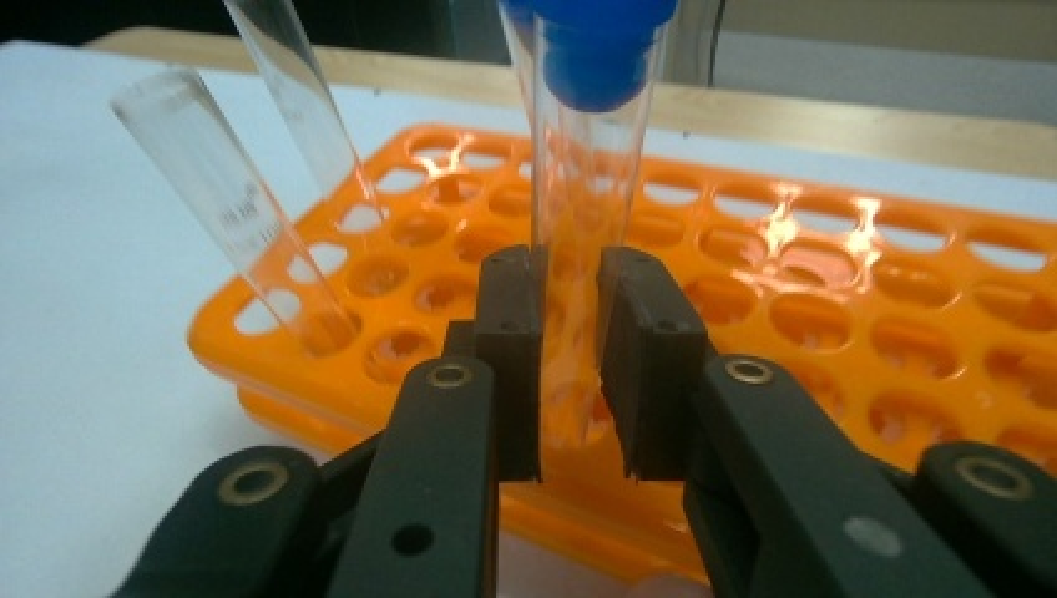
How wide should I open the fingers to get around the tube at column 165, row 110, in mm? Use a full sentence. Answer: A gripper closing on the tube at column 165, row 110 needs an opening of about 15 millimeters.
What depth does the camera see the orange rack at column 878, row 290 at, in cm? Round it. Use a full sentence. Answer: From the viewpoint of this photo, the orange rack at column 878, row 290 is 14 centimeters away.
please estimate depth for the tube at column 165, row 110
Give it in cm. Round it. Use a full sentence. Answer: From the viewpoint of this photo, the tube at column 165, row 110 is 9 centimeters away.
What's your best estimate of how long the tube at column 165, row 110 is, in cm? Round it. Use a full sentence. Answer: At full length, the tube at column 165, row 110 measures close to 7 centimeters.
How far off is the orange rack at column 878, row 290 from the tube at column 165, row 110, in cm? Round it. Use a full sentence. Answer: The straight-line distance between the tube at column 165, row 110 and the orange rack at column 878, row 290 is 16 centimeters.
